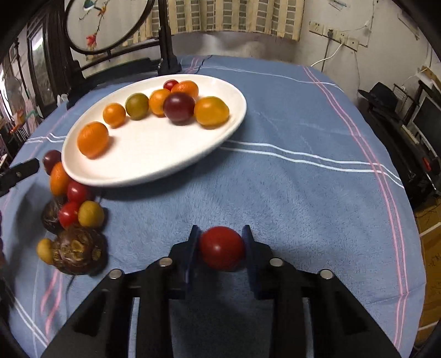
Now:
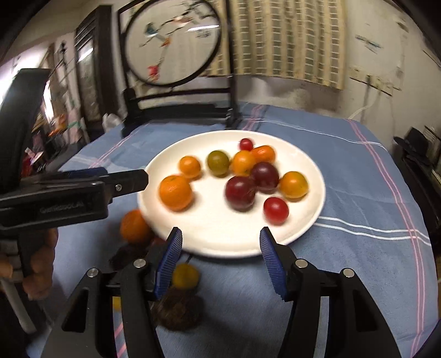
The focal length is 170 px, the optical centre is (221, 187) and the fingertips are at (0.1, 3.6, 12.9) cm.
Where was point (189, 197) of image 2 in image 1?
[104, 141]
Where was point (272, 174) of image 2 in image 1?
[185, 103]
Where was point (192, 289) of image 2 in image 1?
[97, 227]
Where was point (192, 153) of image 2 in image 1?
[116, 102]
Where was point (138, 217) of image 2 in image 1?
[60, 169]
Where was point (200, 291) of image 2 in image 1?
[106, 228]
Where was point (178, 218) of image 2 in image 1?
[95, 163]
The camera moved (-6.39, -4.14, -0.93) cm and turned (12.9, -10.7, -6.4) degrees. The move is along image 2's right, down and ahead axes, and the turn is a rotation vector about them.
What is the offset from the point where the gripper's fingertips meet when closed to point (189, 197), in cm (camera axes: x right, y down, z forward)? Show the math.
Match in image 1: (104, 141)
Lens distortion: too large to triangulate
Depth ≈ 20.1 cm
Right of the camera = (x − centre x) × depth / focal length = (189 − 221) × 20.1 / 170 = -3.8 cm
Down from the camera = (y − centre y) × depth / focal length = (197 − 187) × 20.1 / 170 = 1.2 cm
Offset = (right, down, depth) − fingertips = (-3.8, 1.2, 20.1) − (0.1, 3.6, 12.9) = (-3.9, -2.4, 7.2) cm
Would the fingertips close on that exact spot? no
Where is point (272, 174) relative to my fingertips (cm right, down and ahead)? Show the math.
Match in image 1: (185, 103)
Lens distortion: too large to triangulate
Depth ≈ 20.8 cm
Right of the camera ≈ 6.5 cm
Down from the camera ≈ -1.6 cm
Offset = (right, down, depth) − fingertips = (6.5, -1.6, 20.8) − (0.1, 3.6, 12.9) = (6.4, -5.2, 7.9) cm
Would the fingertips close on that exact spot? no
